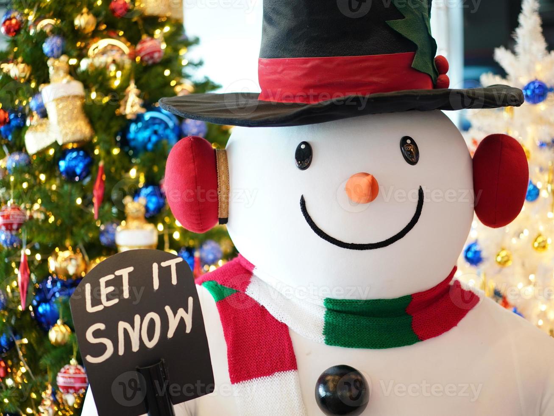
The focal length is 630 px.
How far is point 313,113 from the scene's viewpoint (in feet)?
3.67

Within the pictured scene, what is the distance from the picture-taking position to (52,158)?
2.11 metres

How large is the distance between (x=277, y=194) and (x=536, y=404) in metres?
0.71

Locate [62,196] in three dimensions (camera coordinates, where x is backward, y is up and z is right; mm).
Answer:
(-2052, 38, -706)

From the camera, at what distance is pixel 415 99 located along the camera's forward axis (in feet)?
3.72

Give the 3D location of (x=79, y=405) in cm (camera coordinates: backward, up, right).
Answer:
(-205, -65, -65)

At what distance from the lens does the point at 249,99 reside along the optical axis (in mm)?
1437

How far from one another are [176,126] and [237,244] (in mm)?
915

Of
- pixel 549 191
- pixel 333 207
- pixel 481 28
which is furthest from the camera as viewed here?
pixel 481 28

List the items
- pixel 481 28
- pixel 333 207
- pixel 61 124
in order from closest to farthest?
pixel 333 207 < pixel 61 124 < pixel 481 28

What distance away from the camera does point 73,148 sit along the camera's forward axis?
2091mm

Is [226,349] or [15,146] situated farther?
[15,146]

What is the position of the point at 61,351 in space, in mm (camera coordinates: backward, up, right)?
(-2061, -473, -713)

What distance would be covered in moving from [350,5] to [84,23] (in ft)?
3.78

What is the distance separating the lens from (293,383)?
1.23 meters

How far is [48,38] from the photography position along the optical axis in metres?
2.06

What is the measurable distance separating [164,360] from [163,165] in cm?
124

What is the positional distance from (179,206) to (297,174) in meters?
0.26

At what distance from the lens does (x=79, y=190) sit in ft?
6.75

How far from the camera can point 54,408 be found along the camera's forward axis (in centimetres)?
206

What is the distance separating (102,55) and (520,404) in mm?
1591

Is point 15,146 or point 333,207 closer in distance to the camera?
point 333,207

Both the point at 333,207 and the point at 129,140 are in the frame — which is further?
the point at 129,140
